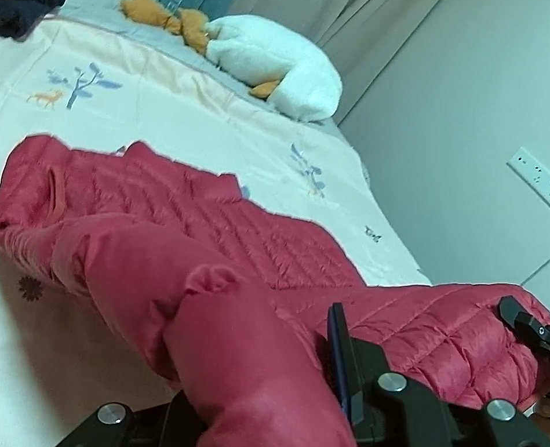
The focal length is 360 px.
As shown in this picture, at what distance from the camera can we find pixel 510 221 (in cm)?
100.7

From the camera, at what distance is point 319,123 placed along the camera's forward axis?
106.7 centimetres

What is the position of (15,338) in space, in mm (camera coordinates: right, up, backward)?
(-193, -83, -200)

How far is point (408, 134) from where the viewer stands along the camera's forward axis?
4.603 feet

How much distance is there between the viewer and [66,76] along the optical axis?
0.518 m

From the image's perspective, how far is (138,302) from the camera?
0.307 feet

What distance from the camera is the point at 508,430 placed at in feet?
0.187

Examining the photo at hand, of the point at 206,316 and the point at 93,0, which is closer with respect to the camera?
the point at 206,316

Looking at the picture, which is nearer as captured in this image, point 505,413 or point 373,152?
point 505,413

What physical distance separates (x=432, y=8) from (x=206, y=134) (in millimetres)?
1366

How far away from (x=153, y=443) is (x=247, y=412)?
1.21 inches

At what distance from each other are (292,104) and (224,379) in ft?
3.044

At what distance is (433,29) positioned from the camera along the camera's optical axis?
1335mm

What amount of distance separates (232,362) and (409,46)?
5.639 ft

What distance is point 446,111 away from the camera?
4.154 feet

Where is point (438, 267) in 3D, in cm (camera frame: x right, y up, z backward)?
(60.4, -16.5, -121.5)
